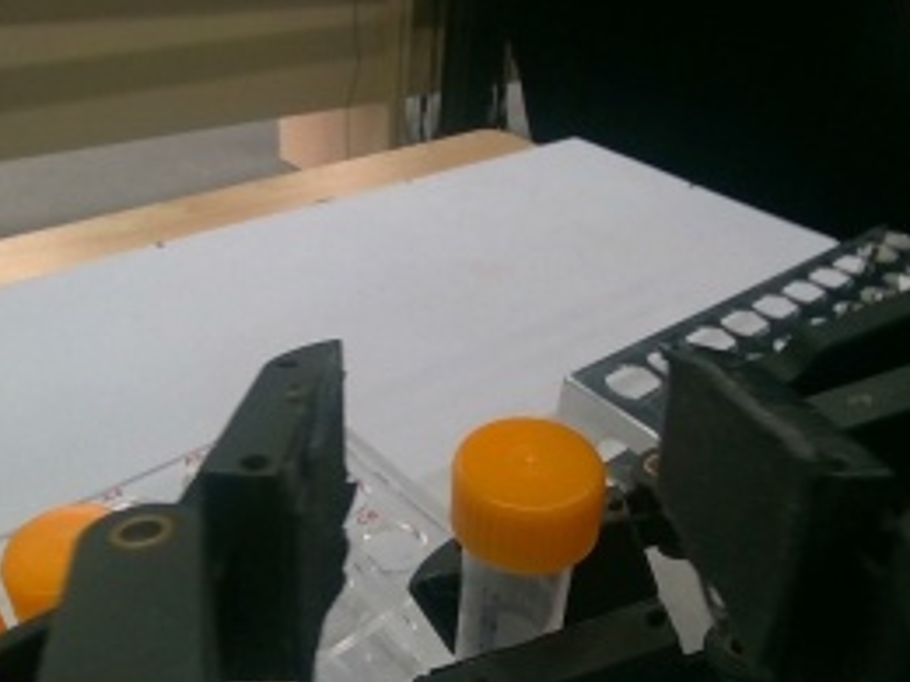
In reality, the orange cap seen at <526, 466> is 2.0 cm wide.
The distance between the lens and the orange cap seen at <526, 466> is 10.4 cm.
